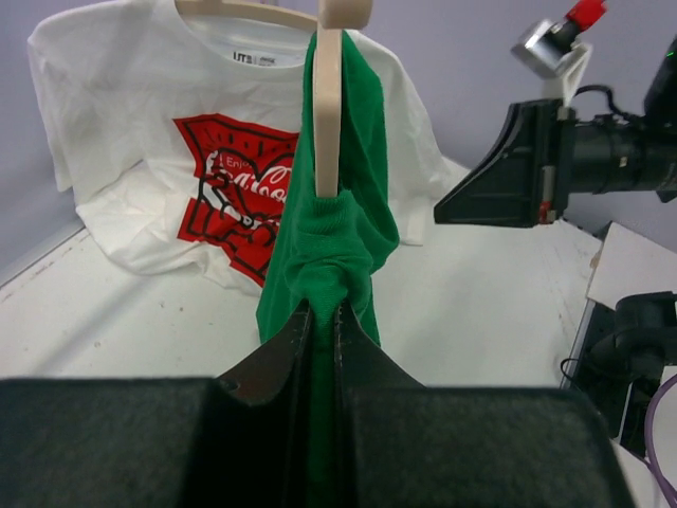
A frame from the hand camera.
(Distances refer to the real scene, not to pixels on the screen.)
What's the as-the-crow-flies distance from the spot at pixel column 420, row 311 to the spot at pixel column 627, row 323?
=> 262 mm
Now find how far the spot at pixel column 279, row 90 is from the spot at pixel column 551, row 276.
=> 519 mm
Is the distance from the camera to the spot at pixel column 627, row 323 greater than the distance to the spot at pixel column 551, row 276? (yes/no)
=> no
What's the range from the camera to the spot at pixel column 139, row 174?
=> 653 mm
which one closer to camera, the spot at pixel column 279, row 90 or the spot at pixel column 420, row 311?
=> the spot at pixel column 279, row 90
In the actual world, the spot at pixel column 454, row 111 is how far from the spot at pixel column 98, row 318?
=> 691 mm
